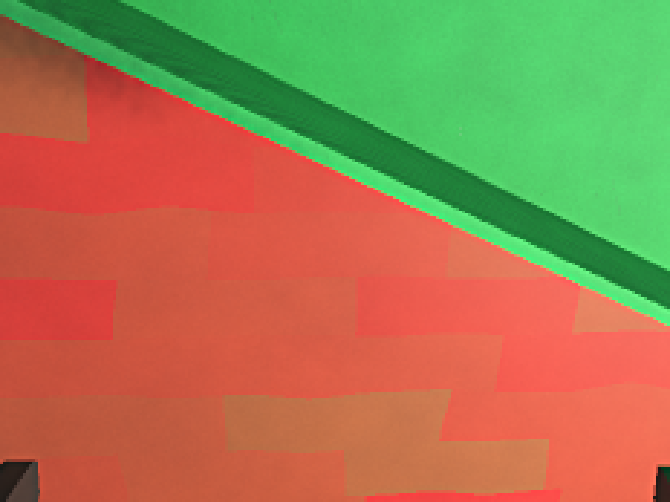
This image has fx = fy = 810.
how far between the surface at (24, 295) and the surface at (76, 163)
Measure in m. Looks like 0.045 m.
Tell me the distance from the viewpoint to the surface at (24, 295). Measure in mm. Looks like 244 mm.
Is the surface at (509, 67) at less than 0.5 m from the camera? Yes.
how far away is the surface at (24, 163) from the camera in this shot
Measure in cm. It's roughly 22.5 cm from the lens.
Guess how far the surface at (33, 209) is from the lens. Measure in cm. That's 23.1 cm.
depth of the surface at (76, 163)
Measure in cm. 22.6 cm or so.
